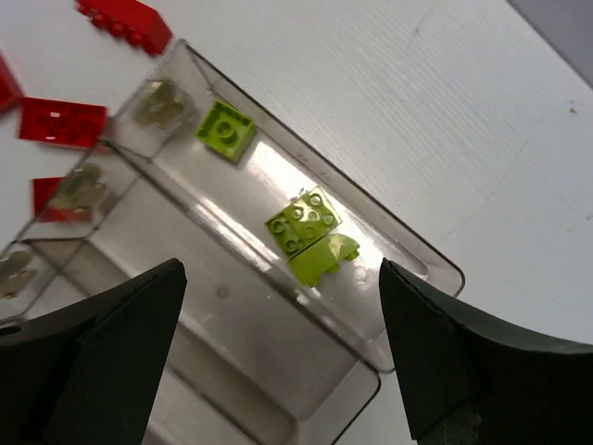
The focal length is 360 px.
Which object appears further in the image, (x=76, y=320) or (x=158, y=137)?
(x=158, y=137)

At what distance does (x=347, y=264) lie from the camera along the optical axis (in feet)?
0.90

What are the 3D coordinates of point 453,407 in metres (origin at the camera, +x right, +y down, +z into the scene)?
(0.036, 0.041, 0.082)

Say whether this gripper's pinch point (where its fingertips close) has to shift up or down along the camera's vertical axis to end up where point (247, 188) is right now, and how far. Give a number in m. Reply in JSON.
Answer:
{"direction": "up", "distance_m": 0.047}

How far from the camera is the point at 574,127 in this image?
27.3cm

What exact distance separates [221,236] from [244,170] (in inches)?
2.13

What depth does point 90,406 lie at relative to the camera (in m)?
0.08

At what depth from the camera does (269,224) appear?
0.26 meters

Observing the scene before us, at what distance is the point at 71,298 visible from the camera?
0.927ft

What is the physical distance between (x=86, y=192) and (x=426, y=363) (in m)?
0.24

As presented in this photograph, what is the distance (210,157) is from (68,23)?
16.0 cm

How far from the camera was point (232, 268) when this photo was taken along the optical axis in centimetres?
27.9

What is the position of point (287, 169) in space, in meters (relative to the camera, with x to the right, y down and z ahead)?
(-0.007, -0.045, 0.279)

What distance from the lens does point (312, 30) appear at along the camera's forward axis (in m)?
0.28

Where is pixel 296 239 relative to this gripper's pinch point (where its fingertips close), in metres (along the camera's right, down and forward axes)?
(0.006, -0.008, 0.106)

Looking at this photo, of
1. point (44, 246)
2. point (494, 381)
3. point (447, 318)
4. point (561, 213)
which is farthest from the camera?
point (561, 213)

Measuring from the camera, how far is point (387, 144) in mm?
277

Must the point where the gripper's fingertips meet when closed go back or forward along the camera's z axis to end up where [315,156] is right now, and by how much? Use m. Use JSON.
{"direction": "forward", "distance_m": 0.076}

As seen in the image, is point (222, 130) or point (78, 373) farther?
point (222, 130)

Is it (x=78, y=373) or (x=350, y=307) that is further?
(x=350, y=307)

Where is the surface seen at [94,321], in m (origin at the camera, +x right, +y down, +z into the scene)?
(-0.048, 0.022, 0.085)

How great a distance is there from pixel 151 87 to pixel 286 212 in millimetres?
118

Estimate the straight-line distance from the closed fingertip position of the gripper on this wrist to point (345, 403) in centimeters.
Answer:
13.9

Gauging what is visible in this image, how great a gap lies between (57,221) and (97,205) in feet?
0.10

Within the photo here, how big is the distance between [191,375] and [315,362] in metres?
0.10

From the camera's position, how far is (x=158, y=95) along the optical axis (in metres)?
0.23

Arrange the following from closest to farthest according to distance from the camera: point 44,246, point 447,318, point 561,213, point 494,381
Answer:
1. point 494,381
2. point 447,318
3. point 44,246
4. point 561,213
